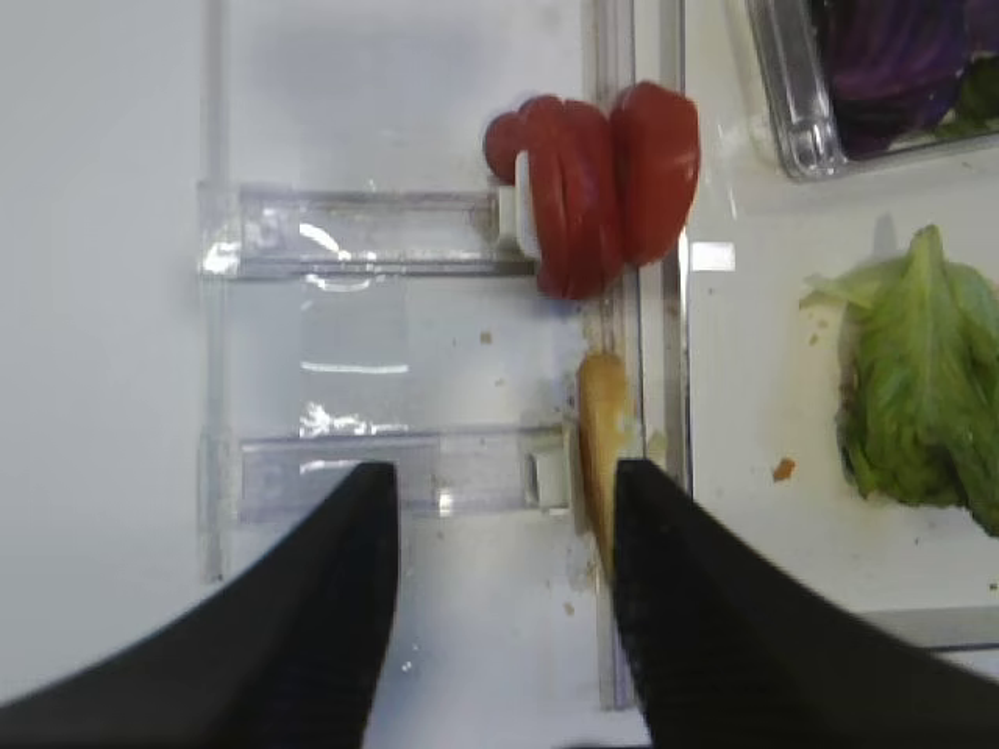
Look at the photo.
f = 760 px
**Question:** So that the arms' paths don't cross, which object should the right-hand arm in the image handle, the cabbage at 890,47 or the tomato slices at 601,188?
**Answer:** the cabbage

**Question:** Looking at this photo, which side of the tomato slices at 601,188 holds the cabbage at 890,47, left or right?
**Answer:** right

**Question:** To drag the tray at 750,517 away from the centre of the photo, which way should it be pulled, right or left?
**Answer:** right

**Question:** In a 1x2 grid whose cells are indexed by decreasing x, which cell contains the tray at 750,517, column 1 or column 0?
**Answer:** column 0

